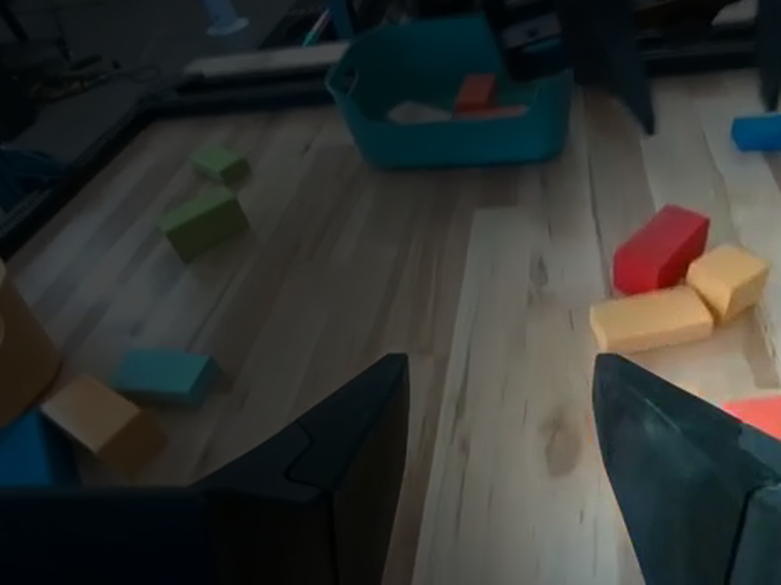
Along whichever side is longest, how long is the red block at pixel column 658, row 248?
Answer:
about 7.1 centimetres
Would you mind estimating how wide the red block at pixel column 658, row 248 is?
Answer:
about 3.8 centimetres
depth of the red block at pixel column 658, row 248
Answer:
about 32.0 centimetres
